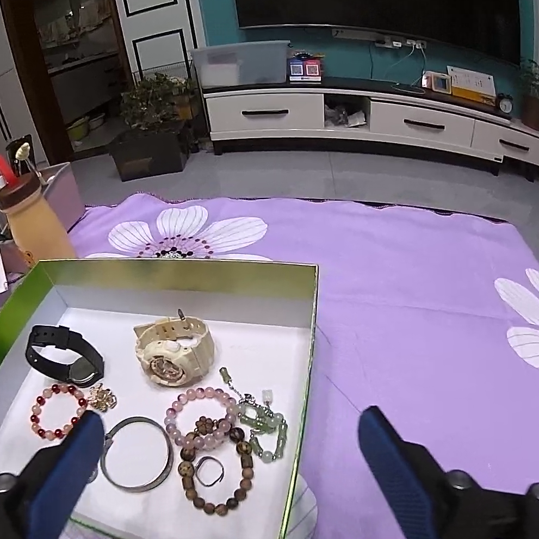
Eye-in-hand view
Question: If I'm looking into the lens and want the black watch at (88, 370) moved next to the cream watch at (170, 362), do I move it to my right or left?
Answer: Left.

Question: Which is horizontally closer to the image's left edge, the cream watch at (170, 362) or the black watch at (88, 370)?
Answer: The black watch.

